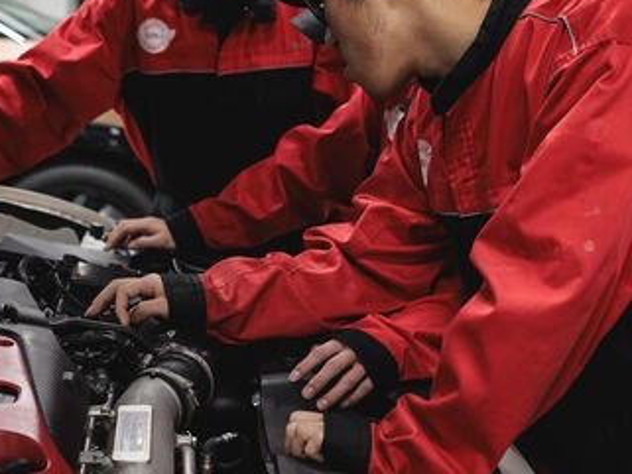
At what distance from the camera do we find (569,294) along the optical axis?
1.23 metres

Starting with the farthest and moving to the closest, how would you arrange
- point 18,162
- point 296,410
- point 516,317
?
point 18,162, point 296,410, point 516,317

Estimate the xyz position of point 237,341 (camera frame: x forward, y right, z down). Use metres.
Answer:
(1.69, -0.13, 0.17)

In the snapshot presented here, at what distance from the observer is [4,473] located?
1159mm

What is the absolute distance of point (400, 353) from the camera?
151 cm

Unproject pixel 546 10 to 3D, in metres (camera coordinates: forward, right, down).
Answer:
(1.43, 0.30, -0.30)

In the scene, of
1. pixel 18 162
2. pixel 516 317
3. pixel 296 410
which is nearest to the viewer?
pixel 516 317

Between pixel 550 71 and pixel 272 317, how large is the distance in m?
0.58

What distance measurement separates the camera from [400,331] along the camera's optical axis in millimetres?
1539

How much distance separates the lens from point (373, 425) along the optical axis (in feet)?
4.47

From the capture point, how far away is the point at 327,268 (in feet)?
5.55

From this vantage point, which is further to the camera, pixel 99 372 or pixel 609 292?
pixel 99 372

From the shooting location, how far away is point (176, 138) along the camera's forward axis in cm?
238

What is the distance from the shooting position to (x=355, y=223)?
176 centimetres

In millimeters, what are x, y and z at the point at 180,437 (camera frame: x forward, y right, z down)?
(1459, -189, 279)

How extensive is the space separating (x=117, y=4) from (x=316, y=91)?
18.6 inches

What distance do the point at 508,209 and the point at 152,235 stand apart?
1009 millimetres

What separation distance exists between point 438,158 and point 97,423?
618 mm

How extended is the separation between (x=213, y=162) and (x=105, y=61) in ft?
1.10

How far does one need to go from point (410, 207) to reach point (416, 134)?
5.0 inches

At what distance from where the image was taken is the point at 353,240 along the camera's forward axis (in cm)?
170

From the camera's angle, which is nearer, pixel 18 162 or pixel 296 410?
pixel 296 410

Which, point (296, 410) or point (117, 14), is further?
point (117, 14)
